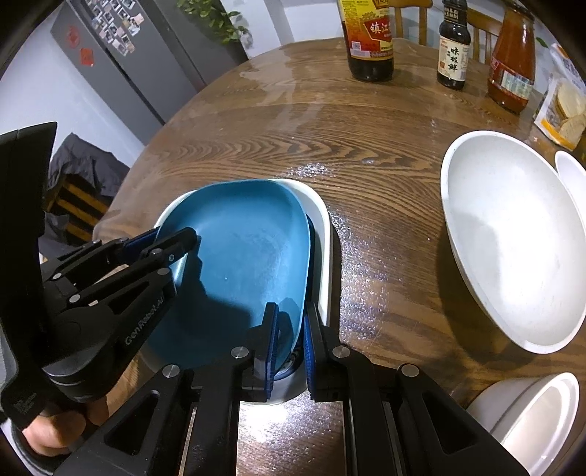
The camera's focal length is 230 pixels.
**what depth is the surface at [249, 116] at
Measure in inches.**
9.8

**Now find how far the surface at [249, 116] is from the surface at [299, 283]. Measure in inches.**
9.2

**Between the surface at [389, 193] and the surface at [411, 161], how far is it in inches?**
1.7

**Is the surface at [299, 283] nearer than 2in to the camera or not? (Y/N)**
N

**Between the surface at [421, 151] and the surface at [138, 376], how far is it in inches?**
13.3

**Which is the more distant of the surface at [411, 161] and the surface at [412, 240]?**
surface at [411, 161]

**The surface at [138, 376]: less than 4.3in from camera? (Y/N)**
N

**Checking: how far is the surface at [421, 151] from my camera right now in inches?**
6.5

